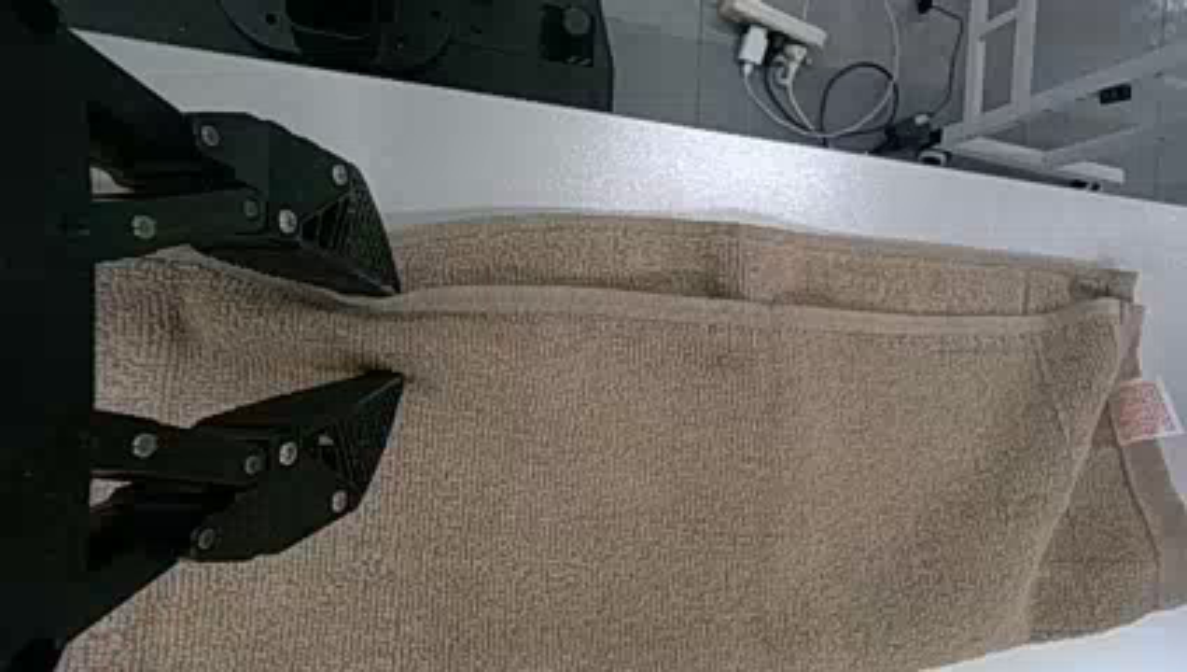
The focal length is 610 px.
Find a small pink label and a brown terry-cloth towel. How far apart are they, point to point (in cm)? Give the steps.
Small pink label: pixel (1143, 413), depth ≈ 28.1 cm
Brown terry-cloth towel: pixel (706, 483), depth ≈ 22.8 cm
Difference across the image ≈ 21.4 cm
Depth difference = 28.1 - 22.8 = 5.3 cm
Distance = sqrt(difference across the image^2 + depth difference^2) = sqrt(21.4^2 + 5.3^2) = 22.0 cm
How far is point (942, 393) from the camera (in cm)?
26.3
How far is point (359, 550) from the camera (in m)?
0.194
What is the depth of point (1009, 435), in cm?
27.0
